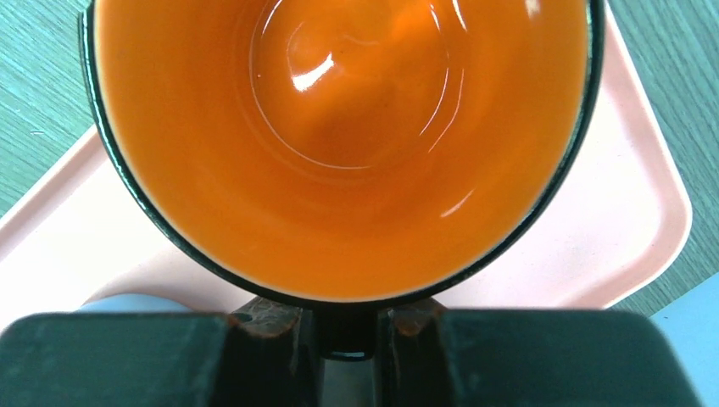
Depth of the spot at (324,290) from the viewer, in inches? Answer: 3.3 inches
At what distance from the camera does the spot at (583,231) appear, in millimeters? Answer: 184 millimeters
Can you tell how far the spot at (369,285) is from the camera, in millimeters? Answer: 84 millimeters
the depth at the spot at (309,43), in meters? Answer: 0.134 meters
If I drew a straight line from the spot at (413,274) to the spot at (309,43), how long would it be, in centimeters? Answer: 9.6 centimeters
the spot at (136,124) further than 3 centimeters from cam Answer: yes
